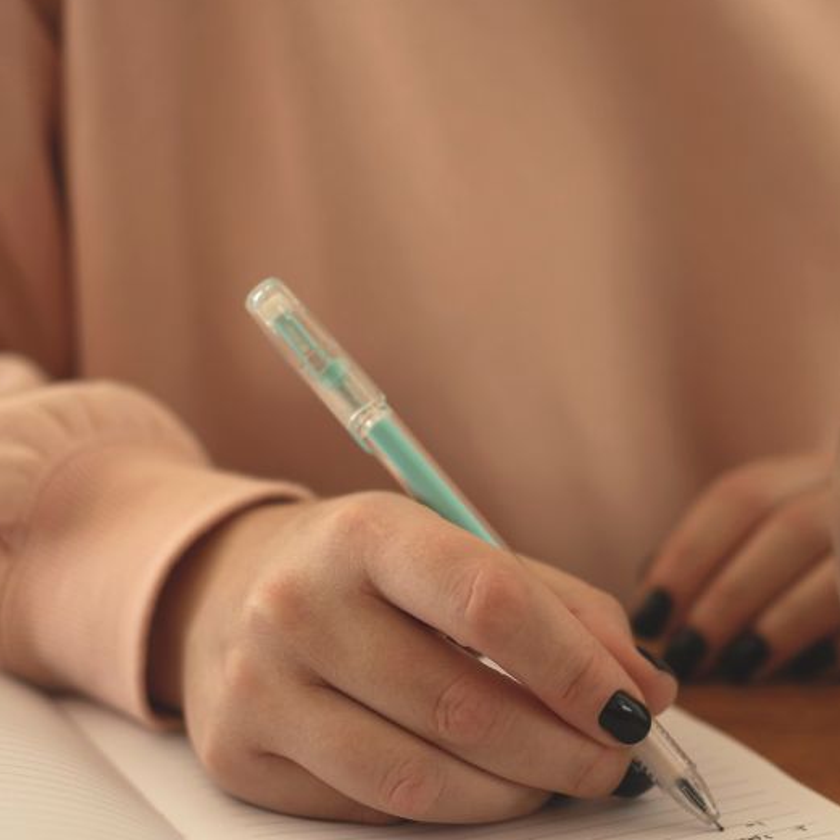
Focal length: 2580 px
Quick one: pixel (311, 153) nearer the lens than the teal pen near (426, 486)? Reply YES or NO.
NO.
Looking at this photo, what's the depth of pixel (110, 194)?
68.7 centimetres.
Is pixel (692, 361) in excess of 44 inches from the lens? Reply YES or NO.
NO.
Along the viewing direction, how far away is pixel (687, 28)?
71.5 centimetres.
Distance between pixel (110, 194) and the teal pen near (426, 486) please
19.8 centimetres.
